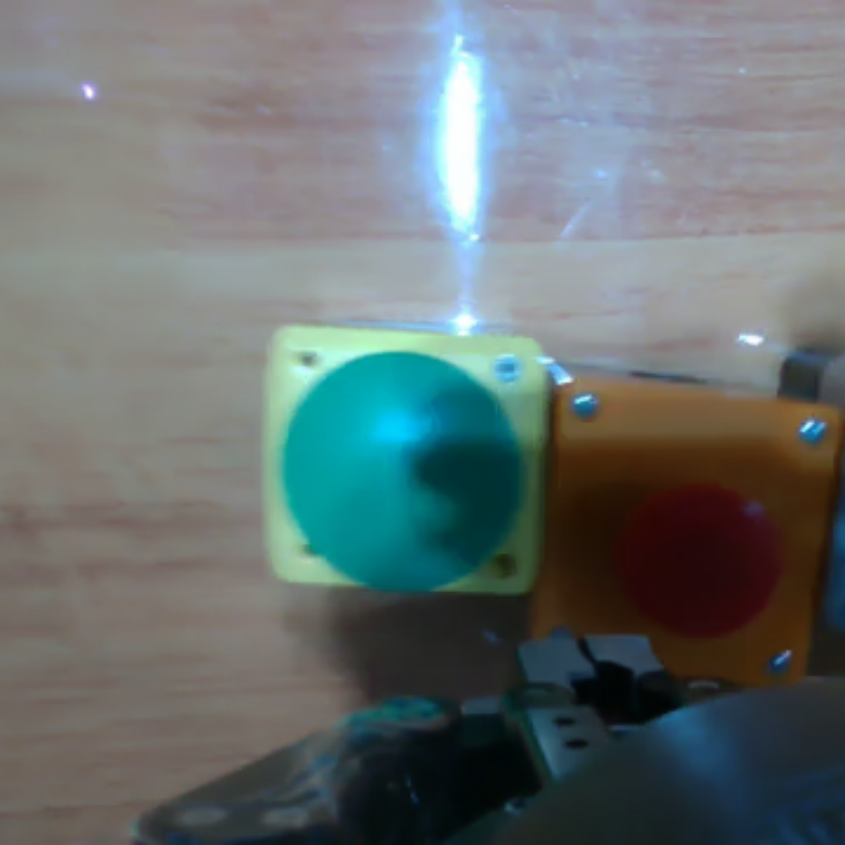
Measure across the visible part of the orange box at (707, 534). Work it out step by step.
True size ≈ 7.3 cm
Edges: (548, 511), (826, 552)
Size in the image = √((826 − 548)² + (552 − 511)²) = 281 px
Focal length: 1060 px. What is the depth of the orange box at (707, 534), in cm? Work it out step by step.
Distance = focal length × true size / size in the image = 1060 × 7.3 / 281 = 27.5 cm
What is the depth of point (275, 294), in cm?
34.5
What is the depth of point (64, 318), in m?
0.35
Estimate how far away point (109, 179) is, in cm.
34.3
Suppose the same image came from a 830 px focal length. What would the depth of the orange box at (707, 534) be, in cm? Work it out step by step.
Distance = focal length × true size / size in the image = 830 × 7.3 / 281 = 21.6 cm
